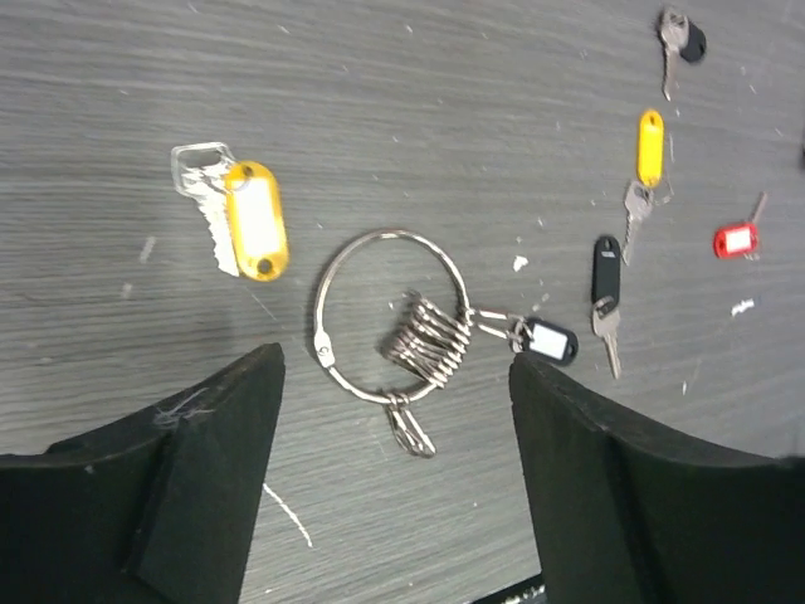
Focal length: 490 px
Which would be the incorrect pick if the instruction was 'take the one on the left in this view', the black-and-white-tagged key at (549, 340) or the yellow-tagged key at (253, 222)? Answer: The black-and-white-tagged key.
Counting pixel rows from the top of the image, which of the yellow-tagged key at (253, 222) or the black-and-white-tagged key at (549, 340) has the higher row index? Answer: The black-and-white-tagged key.
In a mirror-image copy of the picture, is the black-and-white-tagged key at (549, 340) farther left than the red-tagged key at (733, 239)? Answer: No.
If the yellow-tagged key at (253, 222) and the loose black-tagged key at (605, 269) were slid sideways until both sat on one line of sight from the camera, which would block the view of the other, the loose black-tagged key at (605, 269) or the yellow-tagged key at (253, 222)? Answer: The yellow-tagged key.
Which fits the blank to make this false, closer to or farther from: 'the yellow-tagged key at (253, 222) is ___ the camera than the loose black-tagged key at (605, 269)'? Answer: Farther from.
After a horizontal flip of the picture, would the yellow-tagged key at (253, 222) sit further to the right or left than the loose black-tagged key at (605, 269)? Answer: Right.
